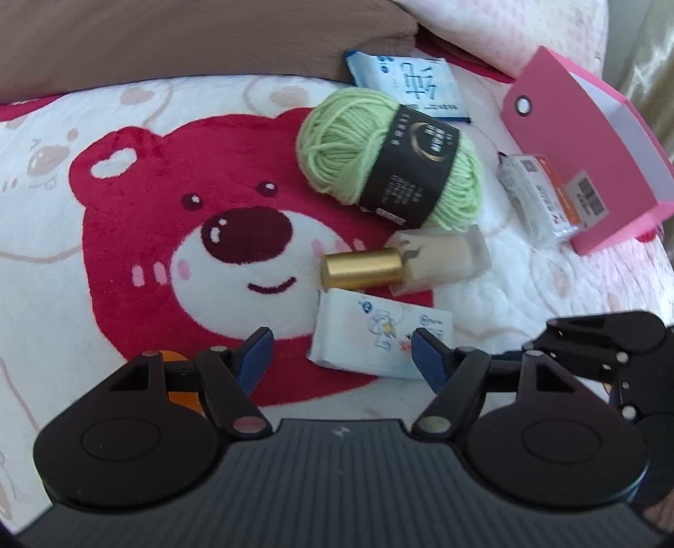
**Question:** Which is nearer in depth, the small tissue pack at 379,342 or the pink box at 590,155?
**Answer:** The small tissue pack.

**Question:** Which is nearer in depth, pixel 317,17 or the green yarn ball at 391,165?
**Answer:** The green yarn ball at 391,165.

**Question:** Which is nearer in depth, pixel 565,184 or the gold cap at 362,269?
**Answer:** The gold cap at 362,269.

